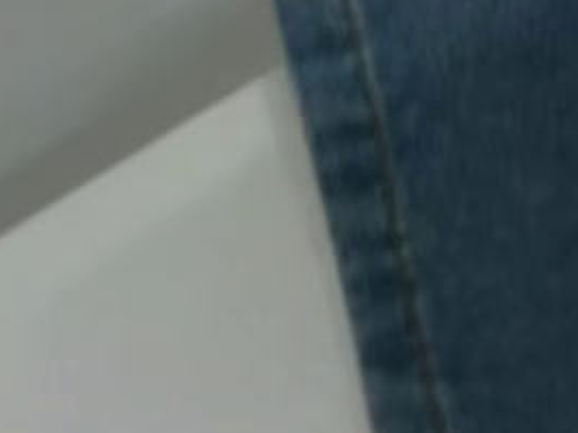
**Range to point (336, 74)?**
28.7 cm

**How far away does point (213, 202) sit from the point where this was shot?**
28.6 cm

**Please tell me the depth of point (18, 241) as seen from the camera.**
29.0 cm

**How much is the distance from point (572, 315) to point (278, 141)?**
7.1 cm

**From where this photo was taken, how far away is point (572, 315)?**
26.4 cm

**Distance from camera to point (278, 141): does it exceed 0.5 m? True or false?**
false

